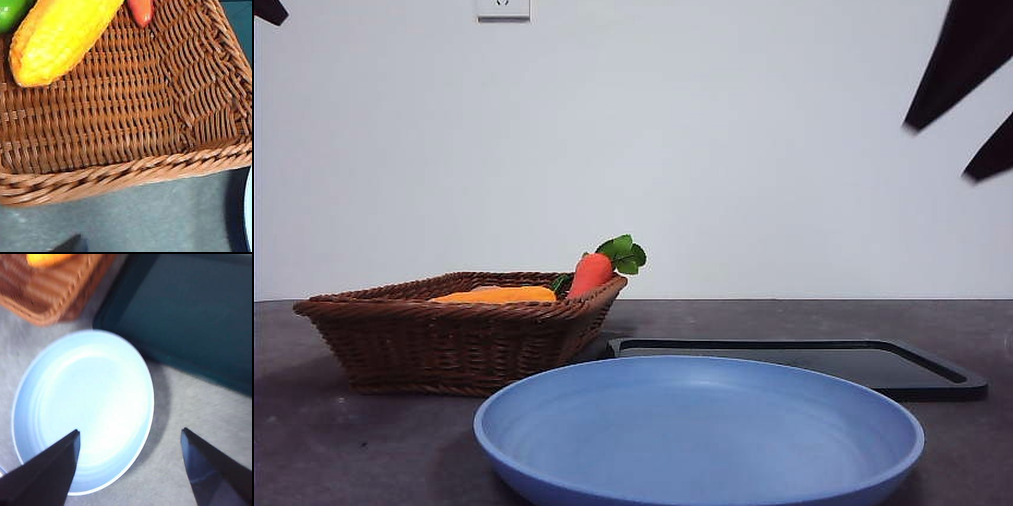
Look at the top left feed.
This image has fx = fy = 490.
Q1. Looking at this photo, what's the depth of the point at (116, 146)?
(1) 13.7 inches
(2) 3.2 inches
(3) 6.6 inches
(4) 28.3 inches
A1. 1

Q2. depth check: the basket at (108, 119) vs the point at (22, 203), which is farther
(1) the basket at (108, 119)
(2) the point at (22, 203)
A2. 1

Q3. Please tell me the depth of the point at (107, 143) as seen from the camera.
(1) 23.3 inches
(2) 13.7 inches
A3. 2

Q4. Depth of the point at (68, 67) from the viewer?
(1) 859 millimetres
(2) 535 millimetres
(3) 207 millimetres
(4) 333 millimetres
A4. 4

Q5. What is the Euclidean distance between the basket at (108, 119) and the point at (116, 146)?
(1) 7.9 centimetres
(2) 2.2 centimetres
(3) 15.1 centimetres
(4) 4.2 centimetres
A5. 2

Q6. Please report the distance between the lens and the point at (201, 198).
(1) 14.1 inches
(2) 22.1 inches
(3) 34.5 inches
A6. 1

